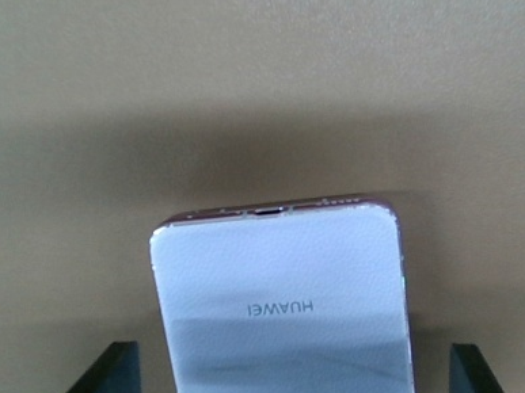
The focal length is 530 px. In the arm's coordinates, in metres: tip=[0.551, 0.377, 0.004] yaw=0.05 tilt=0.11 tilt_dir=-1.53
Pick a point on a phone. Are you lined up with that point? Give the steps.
Phone: pixel (284, 294)
Spot straight below the gripper: (295, 356)
Offset right in the image ≈ -0.002 m
Offset up in the image ≈ 0.027 m
Image right, in the arm's axes = (cos(yaw), sin(yaw)) = (cos(0.05), sin(0.05)) = (0.999, 0.050)
Image up, in the arm's axes = (-sin(yaw), cos(yaw)) = (-0.050, 0.999)
Move = offset right × image right + offset up × image up = -0.002 × (0.999, 0.050) + 0.027 × (-0.050, 0.999) = (-0.003, 0.027) m
New position = tip + move = (0.551, 0.377) + (-0.003, 0.027) = (0.548, 0.404) m
Distance to move = √((-0.003)² + 0.027²) = 0.027 m
Lined up (within 0.02 m)? 0.027 ≥ 0.02, so no
